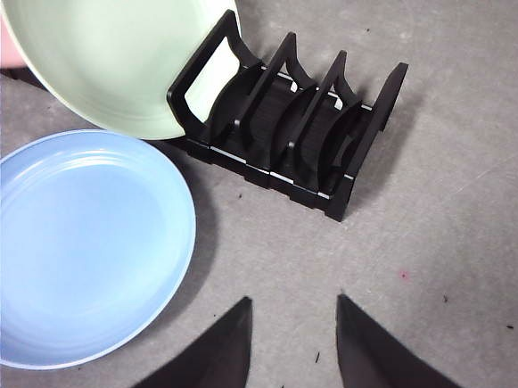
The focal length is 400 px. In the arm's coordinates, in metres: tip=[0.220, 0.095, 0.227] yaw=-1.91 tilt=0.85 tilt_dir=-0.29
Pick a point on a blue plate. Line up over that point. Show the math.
Blue plate: pixel (100, 220)
Going straight down, the gripper lands at: (304, 377)
Gap right in the image ~ -0.176 m
Gap up in the image ~ 0.122 m
Image right, in the arm's axes = (cos(yaw), sin(yaw)) = (cos(-1.91), sin(-1.91)) = (-0.333, -0.943)
Image up, in the arm's axes = (-sin(yaw), cos(yaw)) = (0.943, -0.333)
Move = gap right * image right + gap up * image up = -0.176 * (-0.333, -0.943) + 0.122 * (0.943, -0.333) = (0.174, 0.125) m
Target = tip + move = (0.220, 0.095) + (0.174, 0.125) = (0.394, 0.220) m
Distance to move = sqrt(0.174**2 + 0.125**2) = 0.214 m
Lined up before moving (within 0.02 m)? 0.214 >= 0.02, so no
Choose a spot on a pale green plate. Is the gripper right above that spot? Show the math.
Pale green plate: pixel (110, 57)
Going straight down, the gripper lands at: (304, 377)
Gap right in the image ~ -0.161 m
Gap up in the image ~ 0.240 m
Image right, in the arm's axes = (cos(yaw), sin(yaw)) = (cos(-1.91), sin(-1.91)) = (-0.333, -0.943)
Image up, in the arm's axes = (-sin(yaw), cos(yaw)) = (0.943, -0.333)
Move = gap right * image right + gap up * image up = -0.161 * (-0.333, -0.943) + 0.240 * (0.943, -0.333) = (0.280, 0.072) m
Target = tip + move = (0.220, 0.095) + (0.280, 0.072) = (0.500, 0.167) m
Distance to move = sqrt(0.280**2 + 0.072**2) = 0.289 m
Lined up (within 0.02 m)? 0.289 >= 0.02, so no
